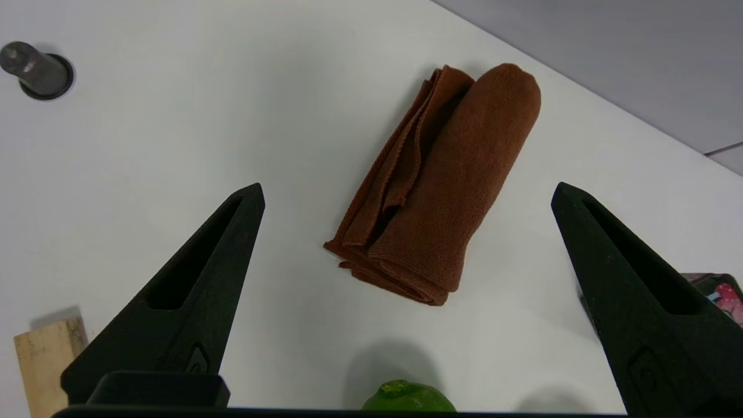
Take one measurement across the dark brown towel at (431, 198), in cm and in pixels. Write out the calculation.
Physical size ~ 17.1 cm
Endpoints: (379, 286), (512, 64)
Size in pixels = sqrt((512 - 379)**2 + (286 - 64)**2) = 259 px
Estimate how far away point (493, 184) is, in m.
0.234
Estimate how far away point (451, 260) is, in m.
0.216
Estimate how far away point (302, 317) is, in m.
0.255
